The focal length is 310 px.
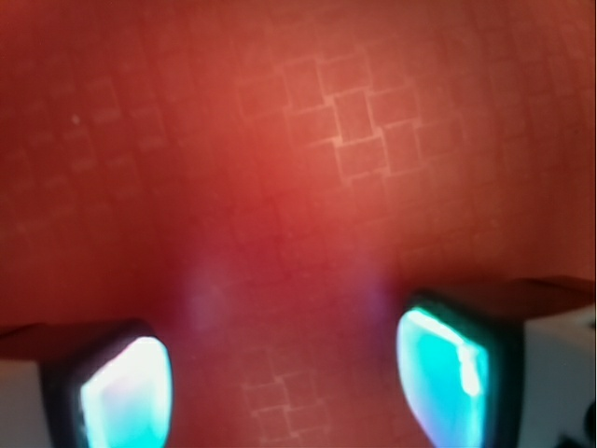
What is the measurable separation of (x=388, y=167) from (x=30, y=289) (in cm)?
10.0

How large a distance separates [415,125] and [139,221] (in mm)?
72

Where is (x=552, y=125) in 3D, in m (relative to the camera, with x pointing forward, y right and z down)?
(0.072, 0.069, -0.026)

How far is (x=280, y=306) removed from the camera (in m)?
0.079

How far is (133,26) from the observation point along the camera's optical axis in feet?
0.231

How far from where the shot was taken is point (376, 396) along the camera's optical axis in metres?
0.082

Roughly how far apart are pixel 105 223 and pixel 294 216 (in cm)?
4.8

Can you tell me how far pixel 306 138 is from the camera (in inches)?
2.90

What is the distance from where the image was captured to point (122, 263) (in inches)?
3.07

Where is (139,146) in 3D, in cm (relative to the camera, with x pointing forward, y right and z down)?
(7.4, -3.5, -2.0)

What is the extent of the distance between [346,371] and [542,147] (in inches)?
3.02

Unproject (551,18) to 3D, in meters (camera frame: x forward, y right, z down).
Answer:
(0.068, 0.069, -0.054)

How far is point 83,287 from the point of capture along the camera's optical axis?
79mm

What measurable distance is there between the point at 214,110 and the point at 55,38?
46 millimetres

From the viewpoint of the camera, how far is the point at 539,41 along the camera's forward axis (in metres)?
0.069

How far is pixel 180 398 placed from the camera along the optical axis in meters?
0.083

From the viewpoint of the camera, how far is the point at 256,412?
0.273ft

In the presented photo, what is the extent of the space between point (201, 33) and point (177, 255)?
0.054 metres
